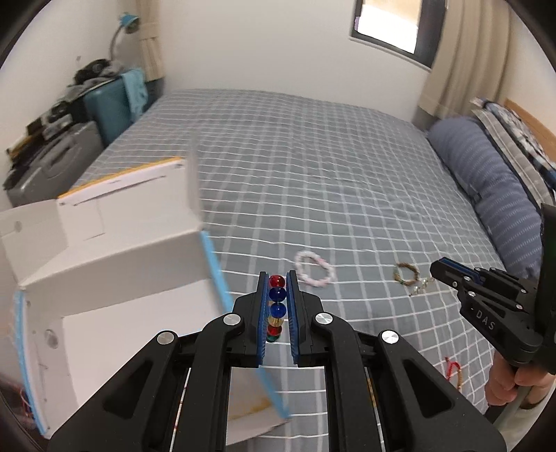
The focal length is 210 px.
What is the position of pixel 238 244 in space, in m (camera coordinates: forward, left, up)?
(0.384, 0.069, -0.029)

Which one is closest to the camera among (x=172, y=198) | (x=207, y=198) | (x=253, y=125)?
(x=172, y=198)

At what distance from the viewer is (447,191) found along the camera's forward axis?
64.8 centimetres

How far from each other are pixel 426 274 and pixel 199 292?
1.475ft

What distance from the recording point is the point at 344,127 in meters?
0.82

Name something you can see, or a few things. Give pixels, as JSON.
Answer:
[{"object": "red cord bracelet", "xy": [453, 370]}, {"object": "multicoloured bead bracelet", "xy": [276, 308]}, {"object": "striped blue pillow", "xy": [493, 181]}]

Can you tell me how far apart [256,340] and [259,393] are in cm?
23.8

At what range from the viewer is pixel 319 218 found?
1.508 ft

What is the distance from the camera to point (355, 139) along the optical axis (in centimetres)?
77.8

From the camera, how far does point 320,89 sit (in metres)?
0.91

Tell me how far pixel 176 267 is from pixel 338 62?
3.651 feet

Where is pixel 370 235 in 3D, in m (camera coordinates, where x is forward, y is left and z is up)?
(0.440, -0.207, -0.016)

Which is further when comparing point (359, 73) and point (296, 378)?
point (359, 73)

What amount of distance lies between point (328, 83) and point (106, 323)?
4.024 ft

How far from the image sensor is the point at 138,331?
249mm

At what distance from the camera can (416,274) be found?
1.213ft

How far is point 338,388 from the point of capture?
44mm

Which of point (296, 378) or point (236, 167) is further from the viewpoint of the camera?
point (236, 167)
